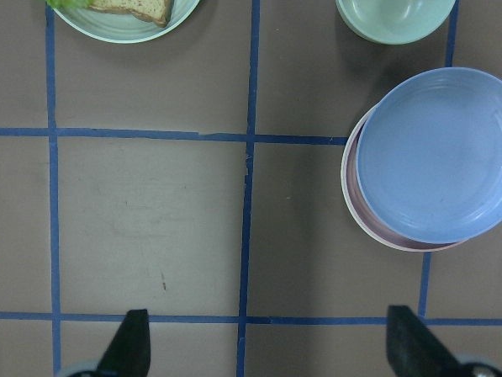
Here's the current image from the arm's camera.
To line the gripper up with the blue plate at (430, 154), it should move 22.9 centimeters to the right and 4.8 centimeters up.
The planar move that aligns the end effector with the cream plate at (113, 28) is 15.6 centimeters to the left and 19.6 centimeters up.
Depth-wise, along the approach, the cream plate at (113, 28) lies in front of the fingers by 31.7 centimeters.
